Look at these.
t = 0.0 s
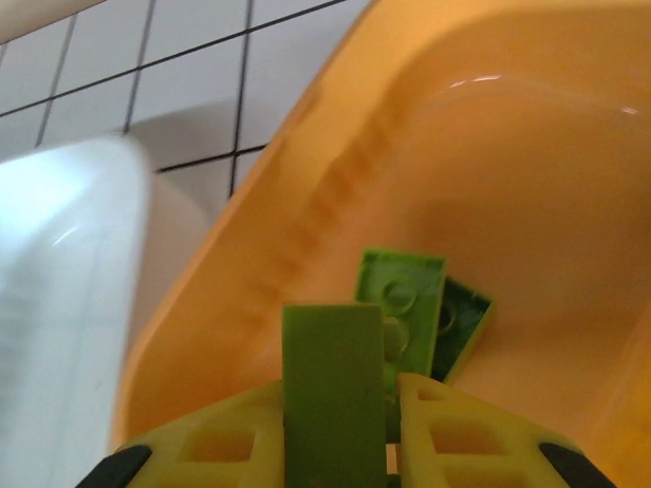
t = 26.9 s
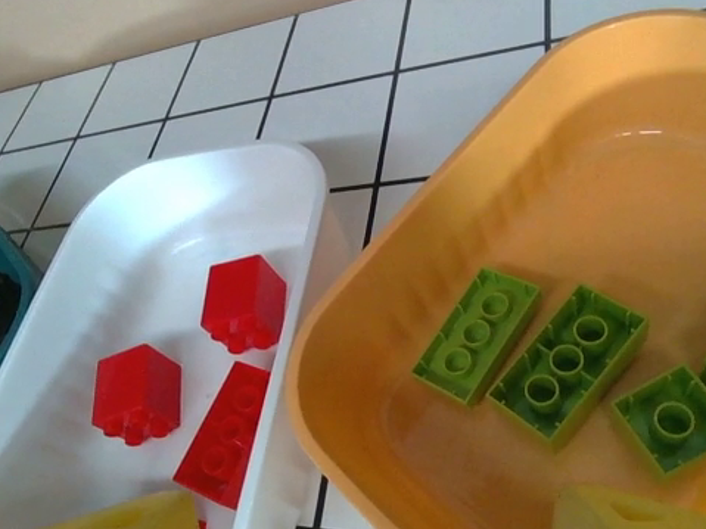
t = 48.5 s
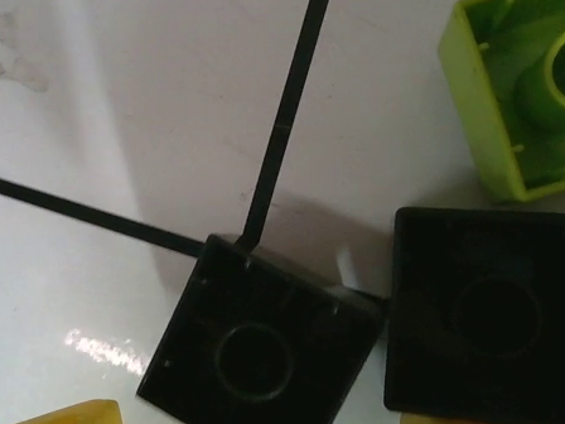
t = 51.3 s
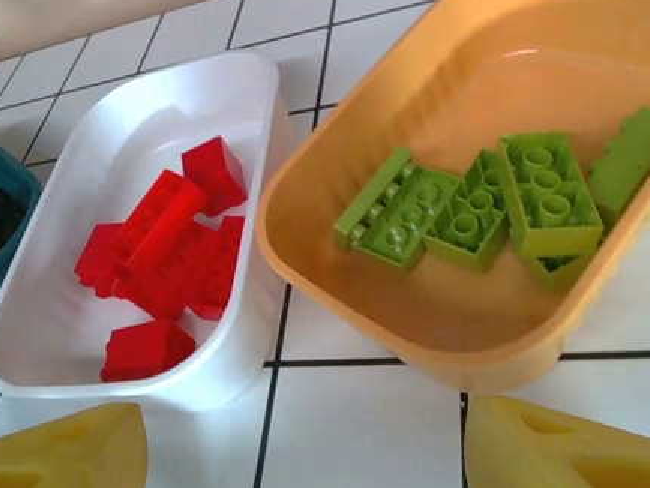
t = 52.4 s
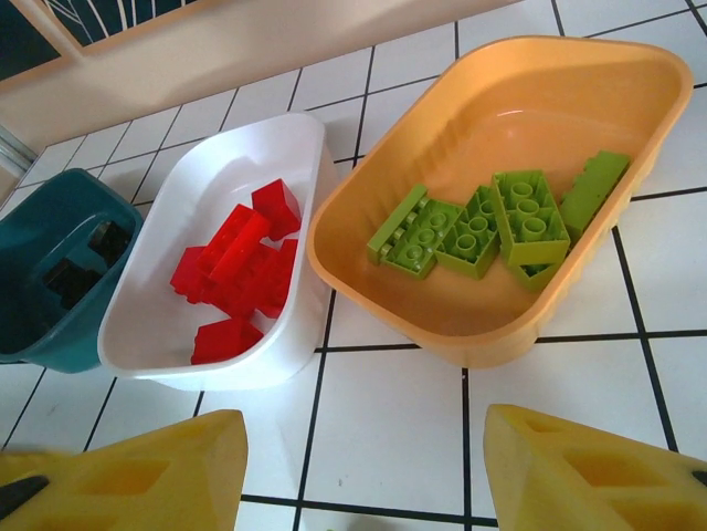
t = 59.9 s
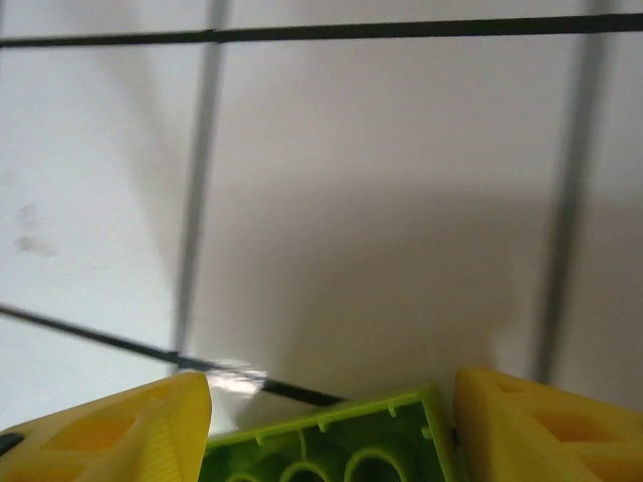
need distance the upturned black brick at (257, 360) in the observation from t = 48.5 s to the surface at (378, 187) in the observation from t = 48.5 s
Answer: 4.2 cm
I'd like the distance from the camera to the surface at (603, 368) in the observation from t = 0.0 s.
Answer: 15.1 cm
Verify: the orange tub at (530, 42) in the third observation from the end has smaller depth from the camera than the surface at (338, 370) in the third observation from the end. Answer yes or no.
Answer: no
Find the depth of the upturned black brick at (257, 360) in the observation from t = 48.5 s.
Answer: 8.2 cm
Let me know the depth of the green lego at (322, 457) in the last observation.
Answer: 10.2 cm
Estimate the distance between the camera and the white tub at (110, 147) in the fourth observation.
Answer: 43.2 cm
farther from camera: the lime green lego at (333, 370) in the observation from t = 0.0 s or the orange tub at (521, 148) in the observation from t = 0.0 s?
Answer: the orange tub
